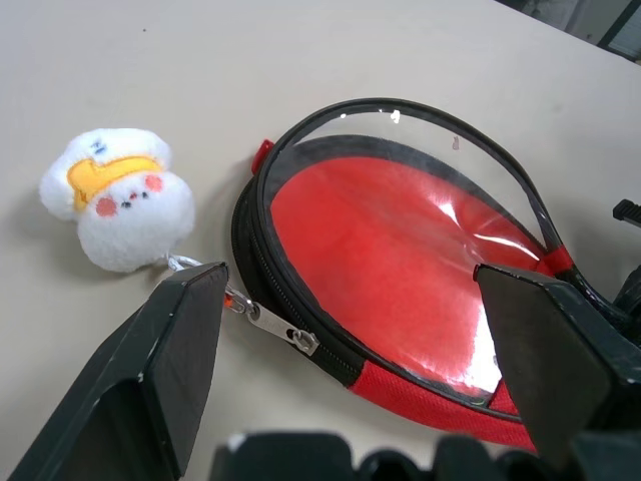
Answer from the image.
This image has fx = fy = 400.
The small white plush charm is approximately 6 cm in width.
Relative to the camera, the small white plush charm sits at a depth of 16 cm.
